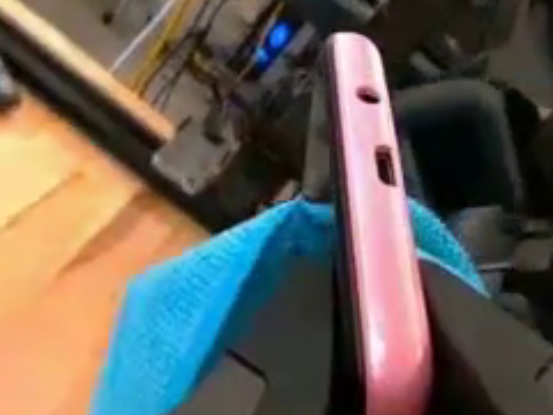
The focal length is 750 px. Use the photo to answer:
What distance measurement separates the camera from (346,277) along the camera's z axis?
8.9 centimetres

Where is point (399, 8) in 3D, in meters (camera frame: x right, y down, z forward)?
(0.095, -0.154, 0.564)

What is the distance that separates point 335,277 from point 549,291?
0.177 metres

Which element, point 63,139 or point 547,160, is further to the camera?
point 63,139

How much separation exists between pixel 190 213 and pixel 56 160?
13.6 cm

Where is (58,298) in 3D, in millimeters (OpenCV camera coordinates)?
(-140, 58, 489)

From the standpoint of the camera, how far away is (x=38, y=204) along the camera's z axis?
22.26 inches

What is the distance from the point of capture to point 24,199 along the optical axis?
556 millimetres

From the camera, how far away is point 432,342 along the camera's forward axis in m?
0.084

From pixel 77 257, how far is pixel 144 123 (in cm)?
25.5

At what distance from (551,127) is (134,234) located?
0.412 meters

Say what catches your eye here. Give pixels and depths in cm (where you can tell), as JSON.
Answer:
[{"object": "phone", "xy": [367, 201], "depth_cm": 9.3}, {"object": "cloth", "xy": [213, 326]}]

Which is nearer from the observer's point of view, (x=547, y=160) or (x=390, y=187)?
(x=390, y=187)

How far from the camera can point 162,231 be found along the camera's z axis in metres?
0.668

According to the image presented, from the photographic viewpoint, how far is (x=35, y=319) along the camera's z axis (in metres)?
0.460

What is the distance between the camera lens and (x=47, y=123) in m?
0.682

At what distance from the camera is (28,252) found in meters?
0.508
